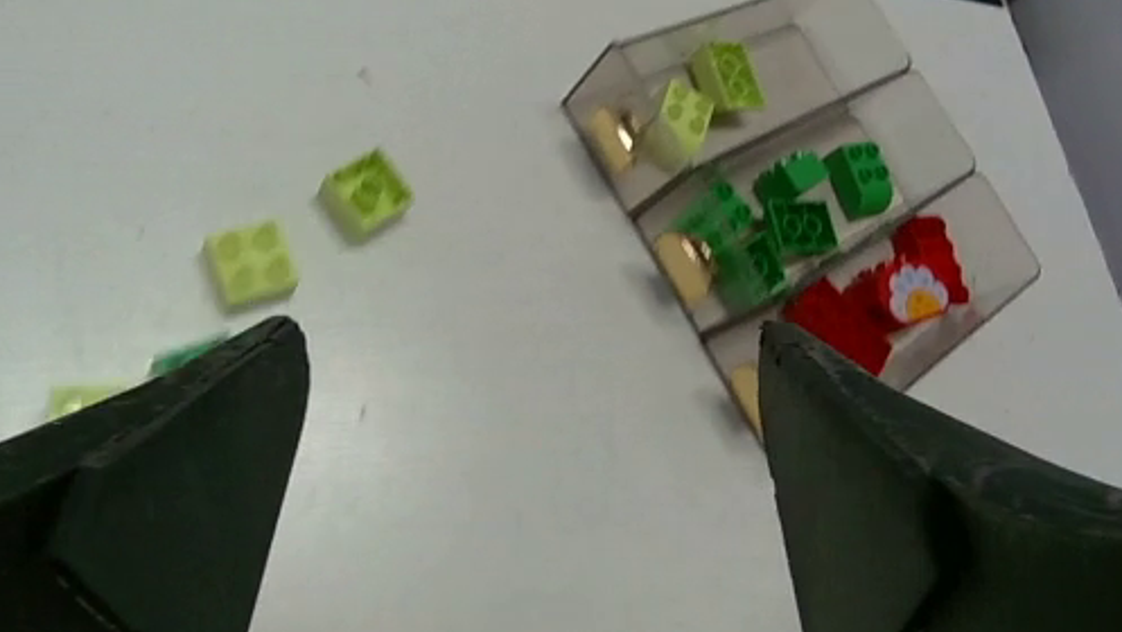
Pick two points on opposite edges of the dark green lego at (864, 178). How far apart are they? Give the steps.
True span ≈ 3.8 cm
Opposite edges: (833, 189), (889, 170)
Span in pixels = √((889 − 833)² + (189 − 170)²) = 59 px
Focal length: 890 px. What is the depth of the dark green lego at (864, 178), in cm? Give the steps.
Distance = focal length × true span ÷ span in pixels = 890 × 3.8 ÷ 59 = 57.3 cm
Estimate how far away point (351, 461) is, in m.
0.392
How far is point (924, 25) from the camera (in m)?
0.713
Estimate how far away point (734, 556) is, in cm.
45.9
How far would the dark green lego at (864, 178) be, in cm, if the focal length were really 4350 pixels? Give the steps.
Distance = focal length × true span ÷ span in pixels = 4350 × 3.8 ÷ 59 = 280.2 cm
